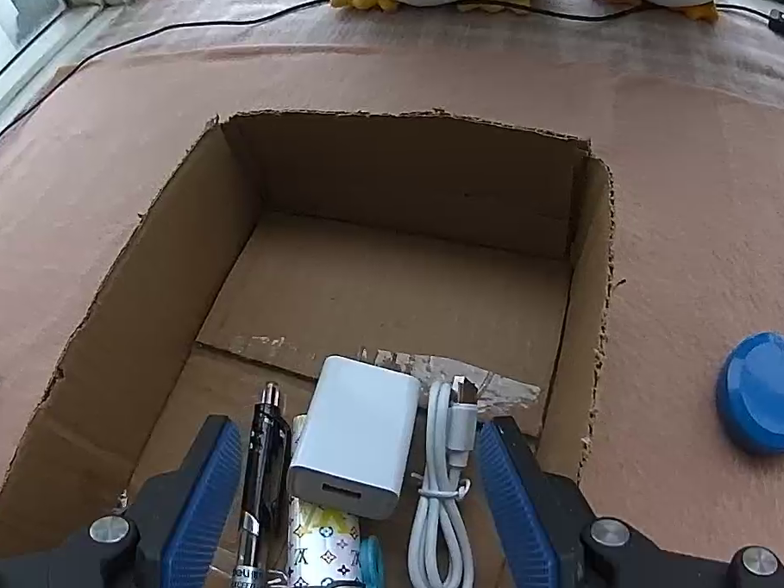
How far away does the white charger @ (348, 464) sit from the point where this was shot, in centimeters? It's about 15.6 cm away.
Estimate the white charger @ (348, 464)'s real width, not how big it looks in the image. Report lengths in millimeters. About 33 mm.
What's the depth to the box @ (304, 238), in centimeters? The box @ (304, 238) sits about 25.4 cm away.
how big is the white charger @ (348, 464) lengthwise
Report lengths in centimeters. 5.0 cm.
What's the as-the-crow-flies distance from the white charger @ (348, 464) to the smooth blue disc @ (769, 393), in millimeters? Roughly 162 mm.
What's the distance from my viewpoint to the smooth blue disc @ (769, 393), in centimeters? Its depth is about 15.7 cm.
